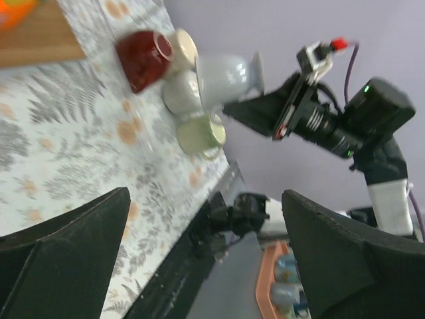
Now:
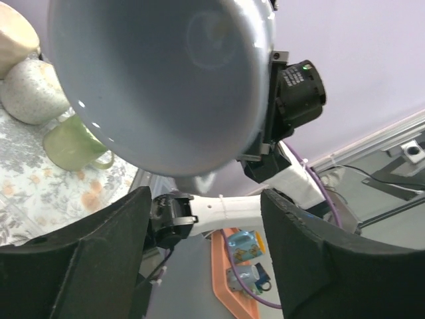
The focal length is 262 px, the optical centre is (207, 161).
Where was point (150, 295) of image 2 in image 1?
[212, 267]
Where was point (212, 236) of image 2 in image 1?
[266, 250]
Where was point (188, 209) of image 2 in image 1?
[263, 208]
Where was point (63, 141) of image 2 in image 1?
[191, 131]
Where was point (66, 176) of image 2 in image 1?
[184, 157]
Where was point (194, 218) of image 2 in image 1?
[267, 216]
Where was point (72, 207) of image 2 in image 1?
[182, 179]
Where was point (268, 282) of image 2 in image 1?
[306, 310]
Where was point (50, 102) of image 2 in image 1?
[194, 102]
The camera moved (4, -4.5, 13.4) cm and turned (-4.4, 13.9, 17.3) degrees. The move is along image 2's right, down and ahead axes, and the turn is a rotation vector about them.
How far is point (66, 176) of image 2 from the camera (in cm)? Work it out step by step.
In image 1: (184, 157)
Lens distortion: small
With the camera's turn undone = (184, 157) rotated by (4.4, -13.9, -17.3) degrees = (115, 154)
Disparity in x = 115 - 66 = 49 px
Pixels from centre = 115 - 207 = -92 px
Depth = (focal length * move right - pixels from centre * move ahead) / disparity = (262 * 4 - (-92) * 13.4) / 49 = (1048 - (-1232.8)) / 49 = 2280.8 / 49 = 46.5 cm
